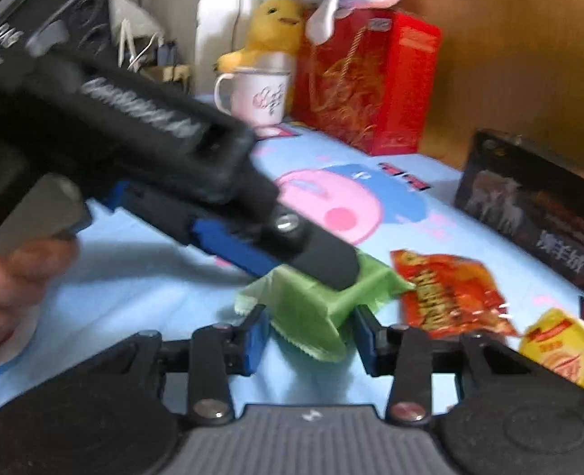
**Question:** Distance, the spot at (193, 136) to the spot at (409, 203)? Use cm. Round it. Number only.
**Answer:** 26

**Question:** Please identify which of the spot at (407, 182) and the spot at (219, 166) is nearest the camera.
**Answer:** spot at (219, 166)

**Question:** For this image, determine the depth of the spot at (193, 136). Use cm. Round it. Number only.
**Answer:** 8

**Question:** Is the spot at (530, 354) further back in the scene than the spot at (409, 203)? True or false?
**Answer:** False

**Question:** Does the spot at (106, 302) appear closer to the camera than the spot at (554, 402) in this picture? True or false?
**Answer:** False

**Question:** Distance, the spot at (530, 354) to the spot at (554, 402)? Use cm. Round it. Number only.
**Answer:** 11

